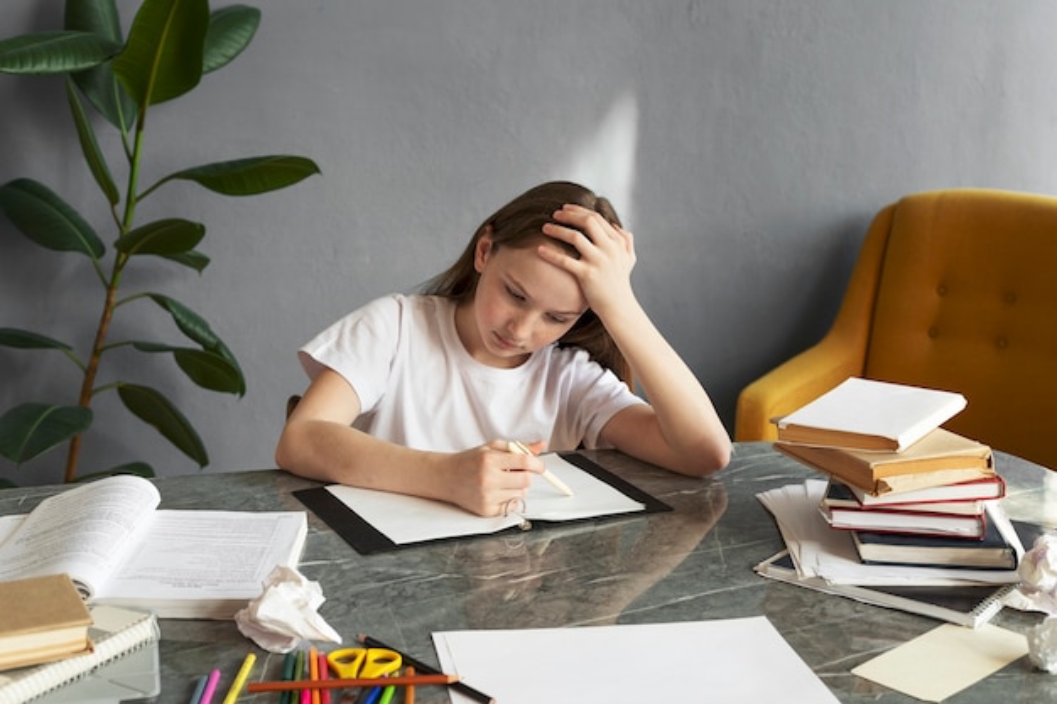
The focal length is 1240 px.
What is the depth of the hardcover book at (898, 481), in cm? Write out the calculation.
Edge pixels: (784, 454), (992, 470)
True size ≈ 22.7 cm
Apparent size = √((992 − 784)² + (470 − 454)²) = 209 px
Depth = focal length × true size / apparent size = 1240 × 22.7 / 209 = 134.7 cm
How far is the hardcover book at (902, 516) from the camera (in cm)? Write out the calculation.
Edge pixels: (823, 516), (986, 520)
True size ≈ 17.7 cm
Apparent size = √((986 − 823)² + (520 − 516)²) = 163 px
Depth = focal length × true size / apparent size = 1240 × 17.7 / 163 = 134.7 cm
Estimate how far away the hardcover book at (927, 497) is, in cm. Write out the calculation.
Edge pixels: (823, 498), (1006, 494)
True size ≈ 19.9 cm
Apparent size = √((1006 − 823)² + (498 − 494)²) = 183 px
Depth = focal length × true size / apparent size = 1240 × 19.9 / 183 = 134.8 cm
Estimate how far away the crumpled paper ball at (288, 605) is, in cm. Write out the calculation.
Edge pixels: (237, 629), (335, 630)
True size ≈ 8.9 cm
Apparent size = √((335 − 237)² + (630 − 629)²) = 98 px
Depth = focal length × true size / apparent size = 1240 × 8.9 / 98 = 112.6 cm
